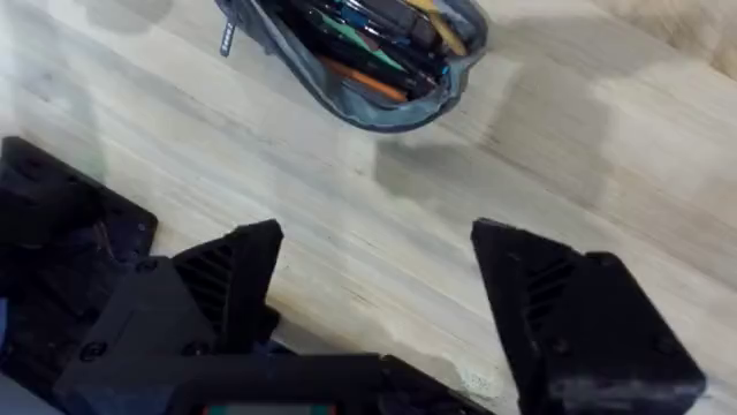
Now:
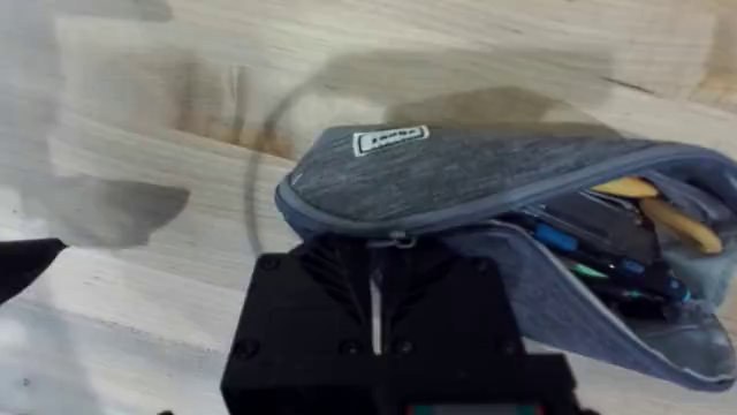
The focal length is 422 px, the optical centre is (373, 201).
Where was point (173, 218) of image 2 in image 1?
out of view
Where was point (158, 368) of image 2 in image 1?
[127, 84]
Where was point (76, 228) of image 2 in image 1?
out of view
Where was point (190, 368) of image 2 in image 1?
[146, 89]
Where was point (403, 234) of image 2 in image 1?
out of view
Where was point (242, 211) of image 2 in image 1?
out of view
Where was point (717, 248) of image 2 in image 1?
[459, 49]
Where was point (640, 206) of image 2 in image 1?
[428, 17]
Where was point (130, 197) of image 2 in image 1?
out of view
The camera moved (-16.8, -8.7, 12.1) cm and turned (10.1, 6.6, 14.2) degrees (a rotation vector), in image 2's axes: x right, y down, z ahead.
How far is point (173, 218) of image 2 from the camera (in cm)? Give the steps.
Match in image 1: out of view, so can't triangulate
Estimated depth: about 26.3 cm
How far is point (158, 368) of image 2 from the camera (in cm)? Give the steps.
Match in image 1: (127, 84)
Lens distortion: small
With the camera's turn undone = (127, 84) rotated by (-10.1, -6.6, -14.2) degrees = (50, 227)
Disparity in y = 227 - 368 = -141 px
Pixels from centre = 227 - 201 = 26 px
Depth = (focal length * move down - pixels from centre * move ahead) / disparity = (422 * (-8.7) - 26 * 12.1) / (-141) = (-3671.4 - 314.6) / (-141) = -3986 / (-141) = 28.3 cm
